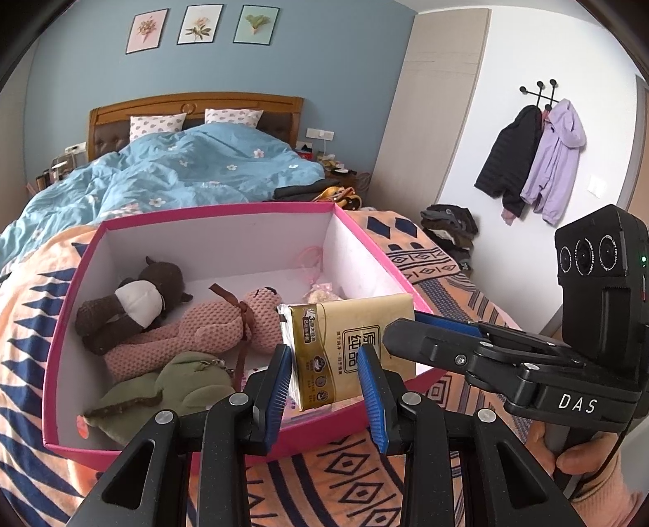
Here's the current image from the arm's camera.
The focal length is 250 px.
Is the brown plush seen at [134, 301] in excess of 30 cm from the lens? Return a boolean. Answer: False
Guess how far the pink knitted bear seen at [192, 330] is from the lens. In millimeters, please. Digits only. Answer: 189
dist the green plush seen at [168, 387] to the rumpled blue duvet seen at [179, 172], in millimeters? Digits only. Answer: 1023
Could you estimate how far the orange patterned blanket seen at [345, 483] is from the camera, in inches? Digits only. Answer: 6.1
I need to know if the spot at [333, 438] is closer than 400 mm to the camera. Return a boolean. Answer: True
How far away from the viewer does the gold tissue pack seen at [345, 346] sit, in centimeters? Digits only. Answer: 11.9
